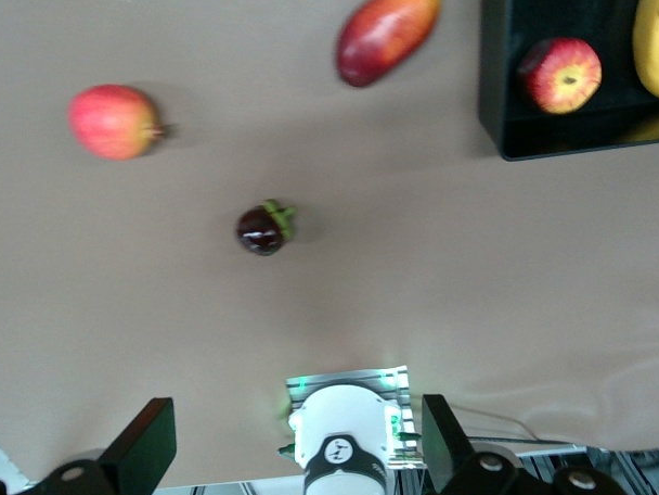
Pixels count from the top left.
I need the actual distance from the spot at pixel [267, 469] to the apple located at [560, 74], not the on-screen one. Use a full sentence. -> A string stretched from the spot at pixel [267, 469] to the apple located at [560, 74] would measure 31.3 inches.
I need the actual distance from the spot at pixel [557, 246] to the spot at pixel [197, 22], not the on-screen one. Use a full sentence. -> A string stretched from the spot at pixel [557, 246] to the spot at pixel [197, 22] would measure 20.0 inches.
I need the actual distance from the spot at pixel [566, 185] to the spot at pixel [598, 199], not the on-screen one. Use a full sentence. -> A string stretched from the spot at pixel [566, 185] to the spot at pixel [598, 199] would measure 1.9 inches.
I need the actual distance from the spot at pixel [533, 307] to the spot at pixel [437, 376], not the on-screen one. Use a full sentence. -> A string stretched from the spot at pixel [533, 307] to the spot at pixel [437, 376] would measure 7.2 inches.
